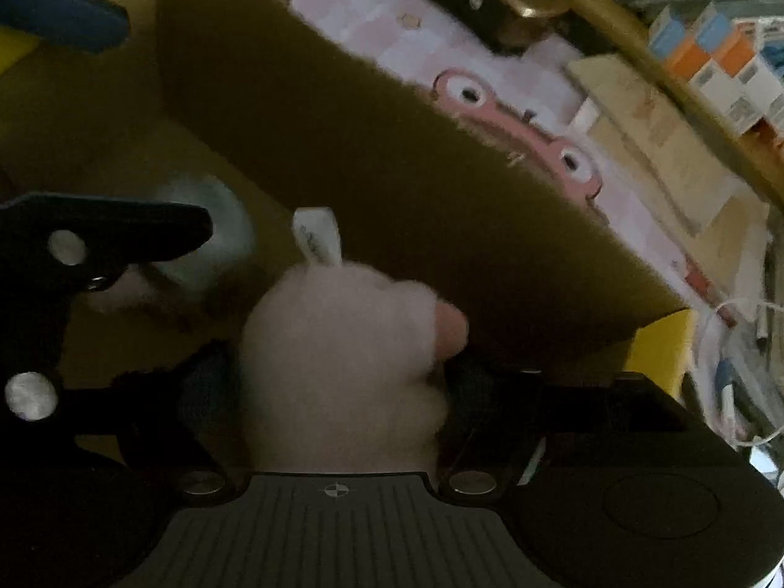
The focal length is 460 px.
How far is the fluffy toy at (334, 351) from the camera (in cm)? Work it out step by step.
True size ≈ 5.1 cm
Edge pixels: (244, 329), (433, 375)
Apparent size = √((433 − 244)² + (375 − 329)²) = 195 px
Depth = focal length × true size ÷ apparent size = 460 × 5.1 ÷ 195 = 12.0 cm
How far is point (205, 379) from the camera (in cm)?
10.3
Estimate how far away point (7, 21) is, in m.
0.104
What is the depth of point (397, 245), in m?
0.184
